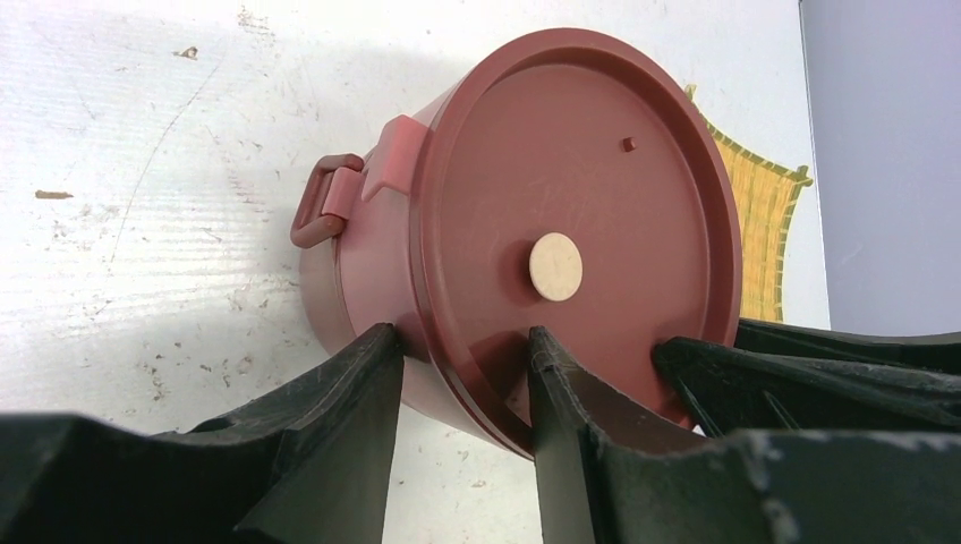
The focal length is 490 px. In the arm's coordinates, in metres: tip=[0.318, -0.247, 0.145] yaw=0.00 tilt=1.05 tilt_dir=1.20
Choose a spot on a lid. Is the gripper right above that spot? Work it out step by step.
Lid: pixel (575, 238)
Spot straight below the gripper: (460, 333)
Error right in the image ≈ 0.037 m
Error up in the image ≈ 0.030 m
Image right, in the arm's axes = (cos(yaw), sin(yaw)) = (cos(0.00), sin(0.00)) = (1.000, 0.000)
Image up, in the arm's axes = (-sin(yaw), cos(yaw)) = (0.000, 1.000)
Move = error right × image right + error up × image up = 0.037 × (1.000, 0.000) + 0.030 × (0.000, 1.000) = (0.037, 0.030) m
Target = tip + move = (0.318, -0.247) + (0.037, 0.030) = (0.355, -0.217) m
Distance to move = √(0.037² + 0.030²) = 0.048 m
Lined up (within 0.02 m)? 0.048 ≥ 0.02, so no
